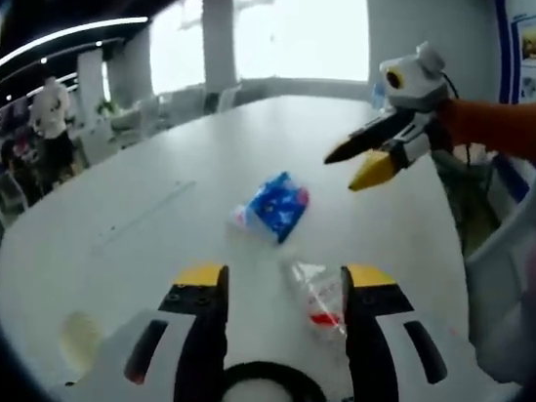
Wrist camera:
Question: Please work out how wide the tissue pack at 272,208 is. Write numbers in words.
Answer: eight centimetres

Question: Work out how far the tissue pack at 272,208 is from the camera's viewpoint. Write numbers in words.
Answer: thirty-four centimetres

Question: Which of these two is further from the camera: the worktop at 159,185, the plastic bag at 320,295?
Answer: the worktop

